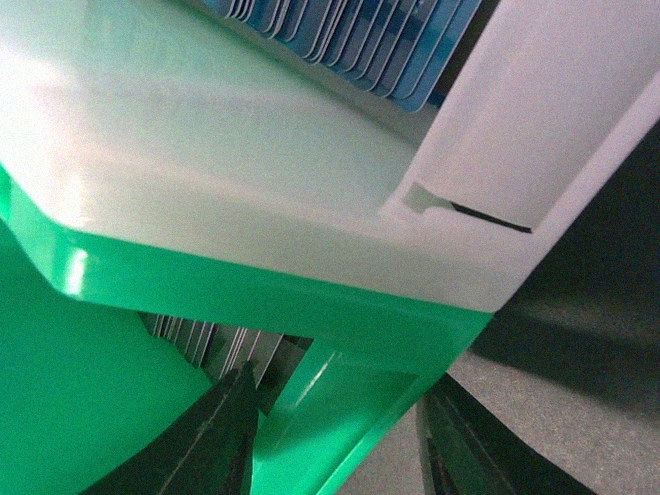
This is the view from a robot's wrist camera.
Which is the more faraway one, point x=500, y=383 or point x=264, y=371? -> point x=264, y=371
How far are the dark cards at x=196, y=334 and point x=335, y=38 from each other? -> 11.4 cm
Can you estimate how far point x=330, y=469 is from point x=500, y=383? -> 4.7 cm
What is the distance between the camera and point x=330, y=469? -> 9.2 cm
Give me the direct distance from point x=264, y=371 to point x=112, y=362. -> 6.3 cm
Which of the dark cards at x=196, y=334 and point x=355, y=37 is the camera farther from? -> the dark cards at x=196, y=334
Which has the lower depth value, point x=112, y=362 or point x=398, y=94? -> point x=398, y=94
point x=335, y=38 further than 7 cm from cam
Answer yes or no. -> yes
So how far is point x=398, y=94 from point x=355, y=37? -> 1.7 cm
